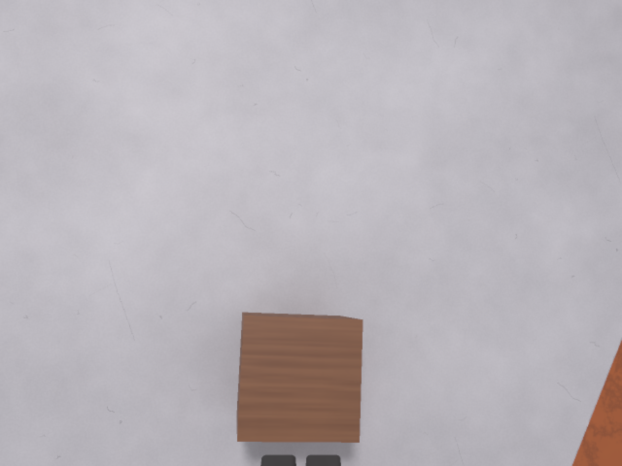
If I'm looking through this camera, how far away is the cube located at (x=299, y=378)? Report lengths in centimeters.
22.1 centimeters
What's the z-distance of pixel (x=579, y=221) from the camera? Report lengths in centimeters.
29.9 centimeters
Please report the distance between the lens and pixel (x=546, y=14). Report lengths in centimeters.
31.1 centimeters
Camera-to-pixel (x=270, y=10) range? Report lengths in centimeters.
28.9 centimeters
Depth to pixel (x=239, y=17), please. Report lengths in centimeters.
28.6 centimeters
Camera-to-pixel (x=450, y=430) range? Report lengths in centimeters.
27.6 centimeters
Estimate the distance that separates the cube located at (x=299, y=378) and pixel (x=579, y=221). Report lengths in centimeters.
18.1 centimeters
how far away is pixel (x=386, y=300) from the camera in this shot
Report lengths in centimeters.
27.9 centimeters
